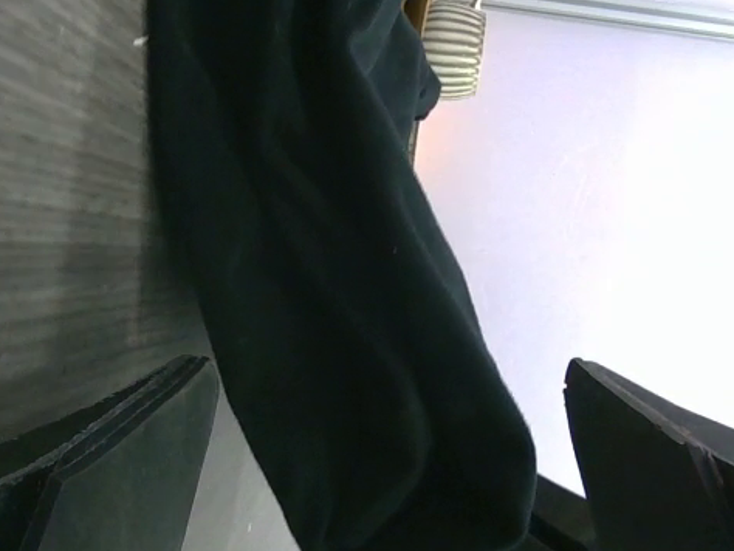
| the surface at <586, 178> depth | 824 mm |
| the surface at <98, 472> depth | 91 mm |
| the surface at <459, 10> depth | 627 mm |
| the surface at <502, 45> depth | 845 mm |
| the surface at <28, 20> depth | 103 mm |
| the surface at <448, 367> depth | 147 mm |
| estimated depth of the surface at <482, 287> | 836 mm |
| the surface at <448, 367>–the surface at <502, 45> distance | 795 mm |
